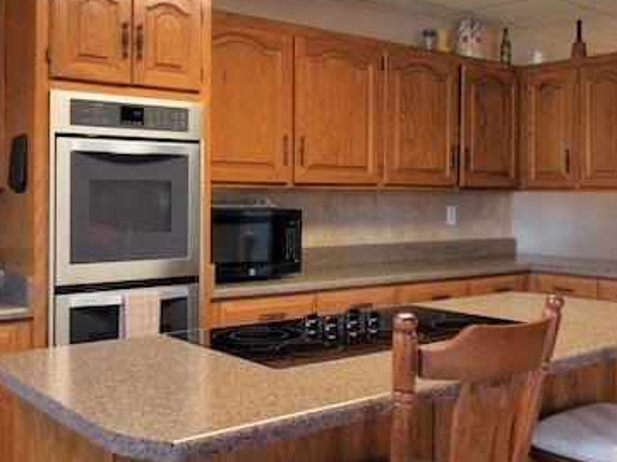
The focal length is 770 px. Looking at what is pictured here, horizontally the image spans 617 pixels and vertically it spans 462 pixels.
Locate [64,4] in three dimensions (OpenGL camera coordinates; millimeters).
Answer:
(-865, 810, -2823)

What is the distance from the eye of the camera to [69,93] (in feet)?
9.26

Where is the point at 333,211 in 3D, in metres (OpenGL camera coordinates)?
(0.14, 0.11, -4.34)

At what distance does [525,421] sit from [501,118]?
3519 millimetres

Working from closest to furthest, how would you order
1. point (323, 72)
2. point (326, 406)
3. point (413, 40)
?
1. point (326, 406)
2. point (323, 72)
3. point (413, 40)

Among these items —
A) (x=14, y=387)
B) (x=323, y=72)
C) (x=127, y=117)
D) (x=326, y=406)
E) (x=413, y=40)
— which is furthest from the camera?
(x=413, y=40)

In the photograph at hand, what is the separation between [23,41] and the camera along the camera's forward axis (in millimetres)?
2861

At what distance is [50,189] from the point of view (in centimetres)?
279

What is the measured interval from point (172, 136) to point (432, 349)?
2.07 metres

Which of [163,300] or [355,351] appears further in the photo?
[163,300]

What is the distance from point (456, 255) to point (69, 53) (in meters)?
2.85

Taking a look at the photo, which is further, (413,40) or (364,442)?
(413,40)

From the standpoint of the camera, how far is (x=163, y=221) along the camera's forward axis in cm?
307

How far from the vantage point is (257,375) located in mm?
1569

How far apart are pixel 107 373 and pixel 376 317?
0.84m

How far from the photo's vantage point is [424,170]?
4306mm

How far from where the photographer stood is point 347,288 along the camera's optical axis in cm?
366

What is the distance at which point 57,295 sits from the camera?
111 inches

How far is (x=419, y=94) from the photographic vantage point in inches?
167

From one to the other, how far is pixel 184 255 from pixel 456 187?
1963 millimetres

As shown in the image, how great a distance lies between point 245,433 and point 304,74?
2.79m

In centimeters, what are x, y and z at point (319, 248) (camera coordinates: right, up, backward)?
(7, -10, -425)

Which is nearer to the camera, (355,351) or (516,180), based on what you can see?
(355,351)
